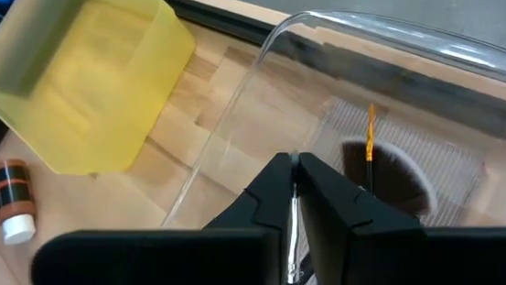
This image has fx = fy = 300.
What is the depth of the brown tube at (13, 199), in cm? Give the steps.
True size ≈ 10.2 cm
Edge pixels: (9, 159), (19, 242)
Size in pixels = sqrt((19 - 9)^2 + (242 - 159)^2) = 84 px
Depth = focal length * true size / size in pixels = 300 * 10.2 / 84 = 36.4 cm
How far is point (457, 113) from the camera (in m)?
0.211
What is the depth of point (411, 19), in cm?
113.1
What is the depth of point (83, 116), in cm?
36.5
